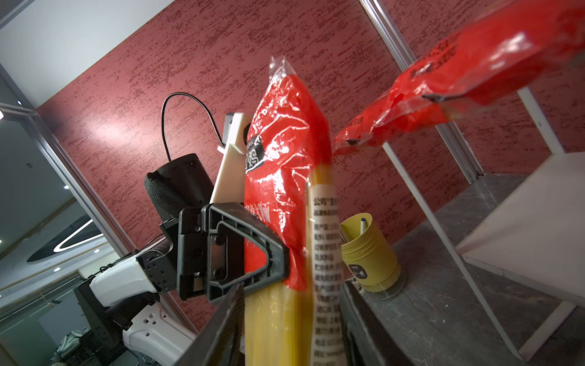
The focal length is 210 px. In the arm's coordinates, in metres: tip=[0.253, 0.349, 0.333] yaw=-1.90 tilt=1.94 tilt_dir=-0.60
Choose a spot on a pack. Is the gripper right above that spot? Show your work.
Pack: pixel (285, 190)
Spot straight below the gripper: (301, 317)
Gap right in the image ≈ 0.025 m (measured in the arm's xy plane; from this camera angle, the point appears left of the landing spot)
Gap up in the image ≈ 0.021 m
Image right, in the arm's axes = (cos(yaw), sin(yaw)) = (cos(-1.90), sin(-1.90)) = (-0.323, -0.946)
Image up, in the arm's axes = (-sin(yaw), cos(yaw)) = (0.946, -0.323)
Move = gap right · image right + gap up · image up = 0.025 · (-0.323, -0.946) + 0.021 · (0.946, -0.323) = (0.012, -0.030) m
New position = tip + move = (0.253, 0.349) + (0.012, -0.030) = (0.265, 0.319) m
Distance to move = √(0.012² + (-0.030)²) = 0.032 m
Lined up (within 0.02 m)? 0.032 ≥ 0.02, so no
